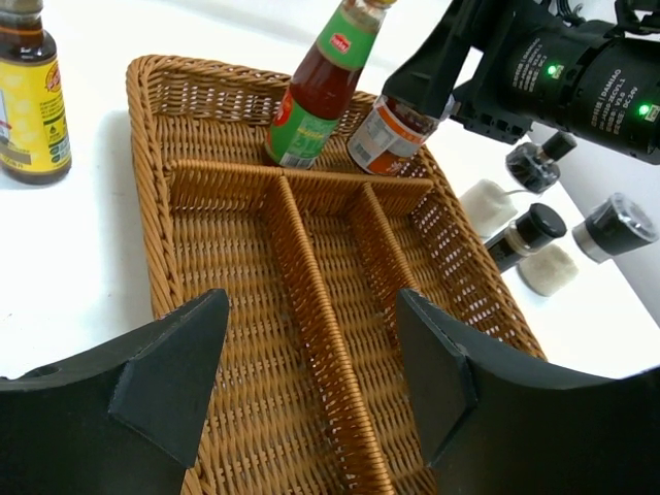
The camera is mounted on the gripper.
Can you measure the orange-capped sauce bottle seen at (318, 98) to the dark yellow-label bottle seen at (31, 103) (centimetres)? 19.2 cm
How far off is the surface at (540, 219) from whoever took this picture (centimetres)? 37.3 cm
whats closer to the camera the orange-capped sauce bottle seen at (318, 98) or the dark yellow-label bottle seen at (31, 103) The dark yellow-label bottle
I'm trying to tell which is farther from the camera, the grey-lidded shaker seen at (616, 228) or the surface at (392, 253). The grey-lidded shaker seen at (616, 228)
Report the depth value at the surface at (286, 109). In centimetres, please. 33.9 cm
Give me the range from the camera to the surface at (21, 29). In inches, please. 8.3 in
